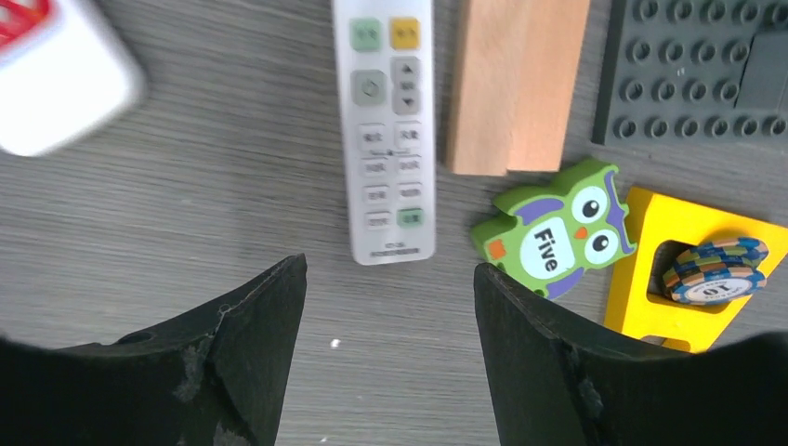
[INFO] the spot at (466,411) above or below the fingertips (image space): below
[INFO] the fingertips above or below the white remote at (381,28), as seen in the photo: below
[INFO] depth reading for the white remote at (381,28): 0.143 meters
